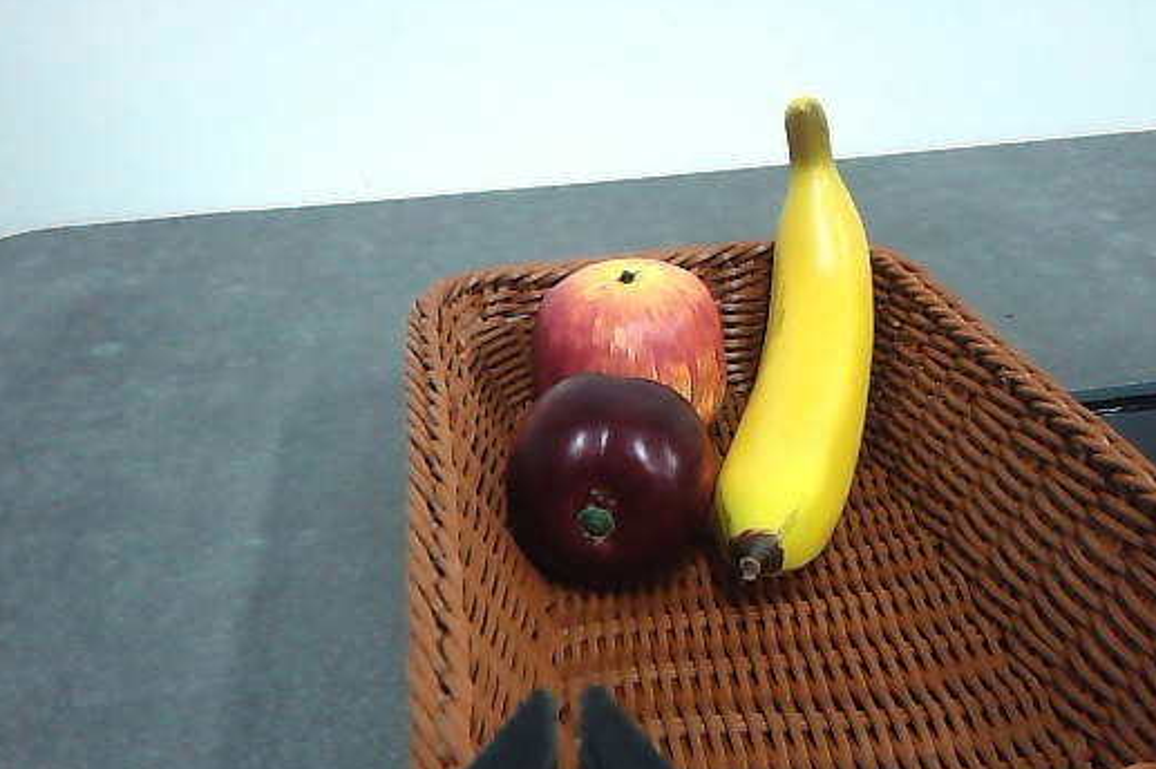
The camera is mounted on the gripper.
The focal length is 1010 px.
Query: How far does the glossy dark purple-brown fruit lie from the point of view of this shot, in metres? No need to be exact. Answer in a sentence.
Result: The distance from the camera to the glossy dark purple-brown fruit is 0.29 m.
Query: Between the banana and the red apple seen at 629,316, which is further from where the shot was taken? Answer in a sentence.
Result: Comparing the banana and the red apple seen at 629,316, the more distant object is the red apple.
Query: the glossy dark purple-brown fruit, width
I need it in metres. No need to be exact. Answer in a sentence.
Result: For the glossy dark purple-brown fruit, the width is 0.06 m.
